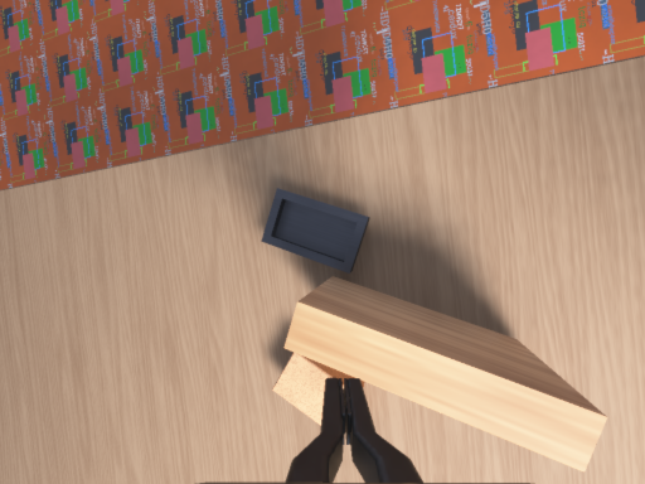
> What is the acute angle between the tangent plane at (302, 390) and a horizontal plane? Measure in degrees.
0°
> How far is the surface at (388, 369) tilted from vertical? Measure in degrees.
90°
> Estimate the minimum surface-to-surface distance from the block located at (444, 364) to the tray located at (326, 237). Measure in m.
0.01 m
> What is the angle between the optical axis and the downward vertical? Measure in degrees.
14°
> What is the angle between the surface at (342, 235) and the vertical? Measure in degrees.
90°
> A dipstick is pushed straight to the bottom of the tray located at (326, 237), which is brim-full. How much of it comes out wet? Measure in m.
0.01 m
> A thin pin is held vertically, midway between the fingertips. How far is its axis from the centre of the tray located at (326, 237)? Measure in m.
0.08 m
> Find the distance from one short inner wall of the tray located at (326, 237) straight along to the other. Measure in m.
0.07 m
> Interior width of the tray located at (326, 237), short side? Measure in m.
0.03 m
